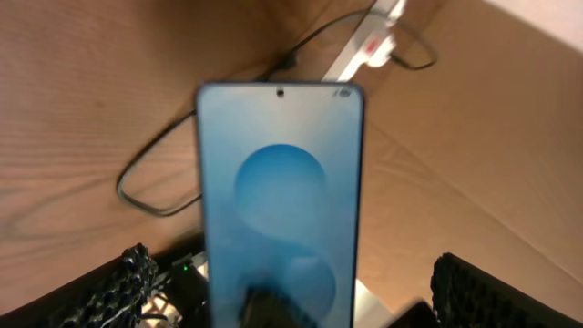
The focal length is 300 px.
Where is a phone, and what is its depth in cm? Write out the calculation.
Pixel: (280, 130)
Edge pixels: (203, 205), (358, 205)
Size in the image = 358 - 203 = 155 px
Physical size: about 7.0 cm
Distance = focal length * physical size / size in the image = 300 * 7.0 / 155 = 13.5 cm
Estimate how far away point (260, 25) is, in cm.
27.6
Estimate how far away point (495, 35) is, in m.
0.741
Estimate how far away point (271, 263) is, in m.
0.140
